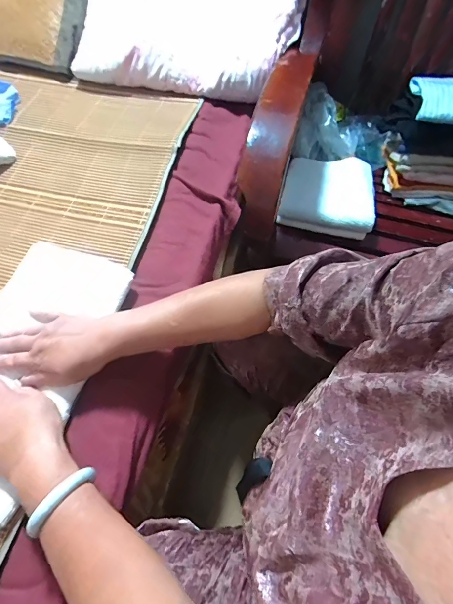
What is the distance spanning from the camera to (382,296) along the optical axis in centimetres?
28.0

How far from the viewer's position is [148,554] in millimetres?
328

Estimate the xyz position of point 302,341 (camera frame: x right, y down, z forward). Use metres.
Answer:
(0.082, 0.042, 0.360)

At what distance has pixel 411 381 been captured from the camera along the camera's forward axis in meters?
0.225

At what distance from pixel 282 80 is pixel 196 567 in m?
0.714

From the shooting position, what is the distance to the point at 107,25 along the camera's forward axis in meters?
0.709

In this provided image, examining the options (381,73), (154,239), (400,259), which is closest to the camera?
(400,259)

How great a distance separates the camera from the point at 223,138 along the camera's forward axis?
26.28 inches

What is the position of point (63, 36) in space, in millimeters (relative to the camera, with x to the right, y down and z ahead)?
(-361, -589, 740)

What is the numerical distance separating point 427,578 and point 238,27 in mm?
842

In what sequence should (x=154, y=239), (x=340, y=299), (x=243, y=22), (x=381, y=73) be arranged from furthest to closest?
1. (x=381, y=73)
2. (x=243, y=22)
3. (x=154, y=239)
4. (x=340, y=299)

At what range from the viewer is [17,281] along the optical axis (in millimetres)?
501

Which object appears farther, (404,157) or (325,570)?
(404,157)

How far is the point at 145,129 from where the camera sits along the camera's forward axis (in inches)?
26.06

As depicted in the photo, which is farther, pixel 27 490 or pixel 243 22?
pixel 243 22

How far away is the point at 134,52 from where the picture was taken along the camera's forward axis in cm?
67.5

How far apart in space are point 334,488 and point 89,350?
0.976ft

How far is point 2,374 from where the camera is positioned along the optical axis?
439mm

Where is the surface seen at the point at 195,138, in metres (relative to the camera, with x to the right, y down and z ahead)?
(-0.060, -0.319, 0.651)

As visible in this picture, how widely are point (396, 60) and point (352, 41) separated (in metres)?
0.121

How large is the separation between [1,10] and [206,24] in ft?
1.610

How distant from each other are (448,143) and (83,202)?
711 mm

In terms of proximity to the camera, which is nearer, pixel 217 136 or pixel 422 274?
pixel 422 274
